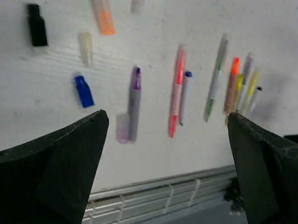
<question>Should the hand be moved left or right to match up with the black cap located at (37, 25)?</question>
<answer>left</answer>
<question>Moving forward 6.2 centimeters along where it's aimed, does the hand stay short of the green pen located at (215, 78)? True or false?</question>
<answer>true</answer>
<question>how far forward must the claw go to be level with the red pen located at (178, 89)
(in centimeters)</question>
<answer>11.0 centimeters</answer>
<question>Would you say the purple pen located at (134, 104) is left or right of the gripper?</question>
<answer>left</answer>
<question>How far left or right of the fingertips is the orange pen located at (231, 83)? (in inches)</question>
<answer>right: 3.8 inches</answer>
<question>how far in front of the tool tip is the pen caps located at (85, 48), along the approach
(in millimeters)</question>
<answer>88 millimeters</answer>
